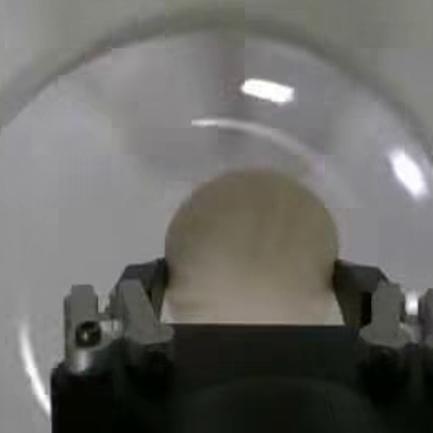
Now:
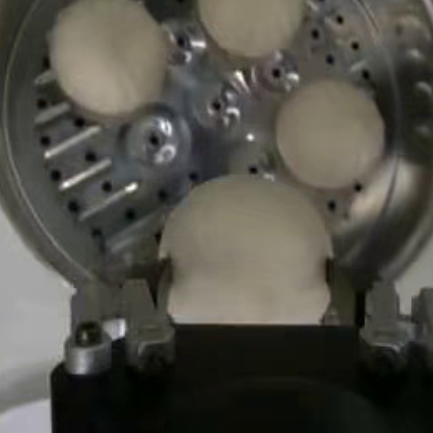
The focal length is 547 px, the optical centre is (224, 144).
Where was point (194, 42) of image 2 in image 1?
out of view
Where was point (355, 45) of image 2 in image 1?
out of view
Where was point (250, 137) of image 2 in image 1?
out of view
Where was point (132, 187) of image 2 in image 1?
out of view
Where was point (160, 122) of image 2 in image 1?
out of view
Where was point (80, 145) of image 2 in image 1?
out of view
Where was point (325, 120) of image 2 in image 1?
out of view
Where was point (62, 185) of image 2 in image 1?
out of view
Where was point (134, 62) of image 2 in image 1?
out of view
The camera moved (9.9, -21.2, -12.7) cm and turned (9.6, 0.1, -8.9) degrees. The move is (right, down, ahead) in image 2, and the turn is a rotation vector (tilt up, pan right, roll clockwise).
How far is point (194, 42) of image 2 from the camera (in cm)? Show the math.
Same point in image 1: out of view, so can't triangulate
Depth ~ 38.3 cm
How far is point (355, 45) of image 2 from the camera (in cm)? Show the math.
Same point in image 1: out of view, so can't triangulate
Depth ~ 40.4 cm
